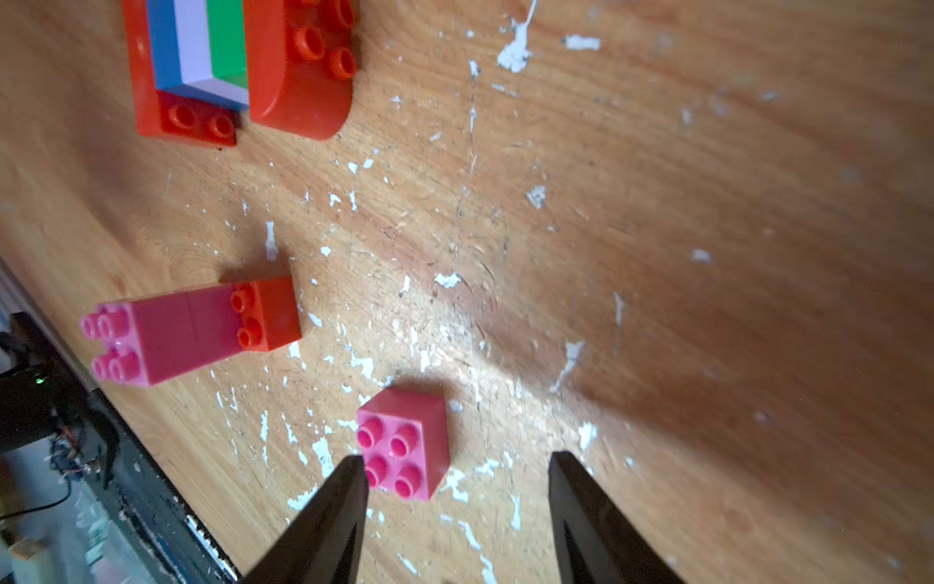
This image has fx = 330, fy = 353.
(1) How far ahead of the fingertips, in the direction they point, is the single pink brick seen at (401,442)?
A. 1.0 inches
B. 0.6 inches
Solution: A
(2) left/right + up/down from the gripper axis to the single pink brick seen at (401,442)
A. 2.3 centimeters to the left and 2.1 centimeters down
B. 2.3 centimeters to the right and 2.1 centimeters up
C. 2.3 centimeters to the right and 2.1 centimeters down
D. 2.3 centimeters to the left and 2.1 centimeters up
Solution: A
